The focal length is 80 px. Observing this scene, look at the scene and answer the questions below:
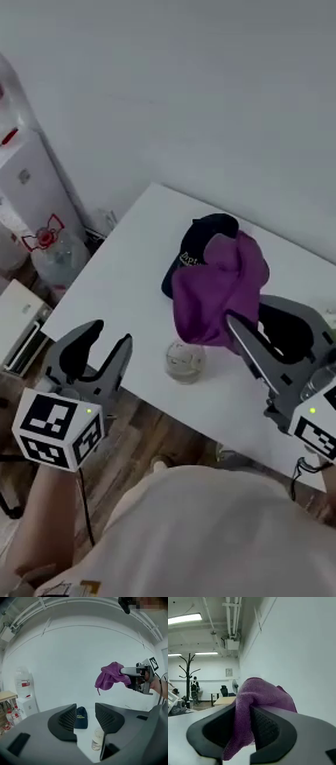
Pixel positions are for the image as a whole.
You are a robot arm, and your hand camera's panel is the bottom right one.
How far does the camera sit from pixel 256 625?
4.563 feet

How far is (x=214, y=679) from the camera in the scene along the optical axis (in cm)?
492.8

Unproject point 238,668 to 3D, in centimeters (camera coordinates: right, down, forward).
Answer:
(-93.6, -81.1, 533.4)

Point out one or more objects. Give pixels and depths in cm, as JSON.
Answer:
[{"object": "cloth", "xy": [255, 701], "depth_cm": 10.4}]

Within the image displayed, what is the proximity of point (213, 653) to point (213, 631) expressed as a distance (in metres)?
1.959

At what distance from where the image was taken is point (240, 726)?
97mm

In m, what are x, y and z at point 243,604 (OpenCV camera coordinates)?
(-0.228, -2.238, 1.735)

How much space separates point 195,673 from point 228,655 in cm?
250.7

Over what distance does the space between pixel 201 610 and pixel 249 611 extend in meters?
1.656

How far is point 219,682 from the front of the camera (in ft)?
16.472

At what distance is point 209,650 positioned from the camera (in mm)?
3960

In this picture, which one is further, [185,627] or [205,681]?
[205,681]

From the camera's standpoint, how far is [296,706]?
0.688 meters

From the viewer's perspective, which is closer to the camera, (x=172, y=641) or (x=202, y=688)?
(x=172, y=641)

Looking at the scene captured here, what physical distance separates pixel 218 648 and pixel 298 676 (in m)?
4.386

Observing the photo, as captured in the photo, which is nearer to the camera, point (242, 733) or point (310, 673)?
point (242, 733)

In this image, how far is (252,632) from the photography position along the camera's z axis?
179.4cm

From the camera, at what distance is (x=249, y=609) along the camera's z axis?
5.289ft
